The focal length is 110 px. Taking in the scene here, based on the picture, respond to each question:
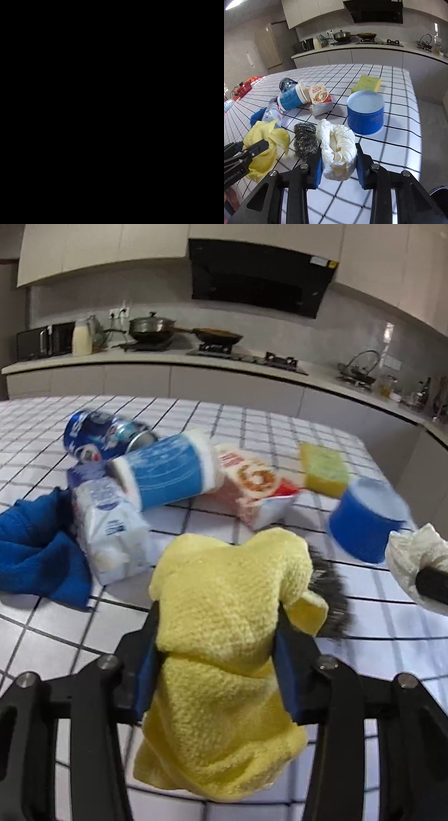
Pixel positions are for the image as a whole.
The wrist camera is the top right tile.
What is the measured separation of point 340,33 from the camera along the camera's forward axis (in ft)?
4.744

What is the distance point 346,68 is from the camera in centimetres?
44.9

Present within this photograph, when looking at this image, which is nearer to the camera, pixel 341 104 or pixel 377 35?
pixel 341 104

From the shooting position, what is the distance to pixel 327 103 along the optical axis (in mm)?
237

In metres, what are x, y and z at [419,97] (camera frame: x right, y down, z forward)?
(1.363, -0.262, 1.317)

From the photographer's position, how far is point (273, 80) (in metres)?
0.637

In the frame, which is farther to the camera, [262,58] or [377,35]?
[262,58]

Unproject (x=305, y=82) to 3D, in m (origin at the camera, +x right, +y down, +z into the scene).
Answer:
(-0.130, -0.124, 0.427)

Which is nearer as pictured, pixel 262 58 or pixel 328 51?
pixel 328 51

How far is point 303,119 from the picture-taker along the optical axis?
256mm

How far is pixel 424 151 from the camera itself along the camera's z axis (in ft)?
2.581

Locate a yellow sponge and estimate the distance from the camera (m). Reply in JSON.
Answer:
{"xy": [367, 83], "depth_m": 0.278}

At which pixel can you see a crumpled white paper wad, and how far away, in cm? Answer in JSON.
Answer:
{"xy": [338, 151], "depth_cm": 9.6}

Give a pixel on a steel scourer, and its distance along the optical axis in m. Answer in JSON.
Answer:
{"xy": [305, 139], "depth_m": 0.162}

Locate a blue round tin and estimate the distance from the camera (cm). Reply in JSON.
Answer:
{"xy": [365, 114], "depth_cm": 16.2}

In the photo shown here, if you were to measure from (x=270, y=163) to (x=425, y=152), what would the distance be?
1.296 metres

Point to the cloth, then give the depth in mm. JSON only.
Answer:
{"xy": [267, 138], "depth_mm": 143}

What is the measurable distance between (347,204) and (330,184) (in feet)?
0.141

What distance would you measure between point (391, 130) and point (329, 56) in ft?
5.652

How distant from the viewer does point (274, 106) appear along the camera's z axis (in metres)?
0.254

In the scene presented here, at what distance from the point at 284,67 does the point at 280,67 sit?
5.21 inches

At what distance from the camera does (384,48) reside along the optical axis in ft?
3.730
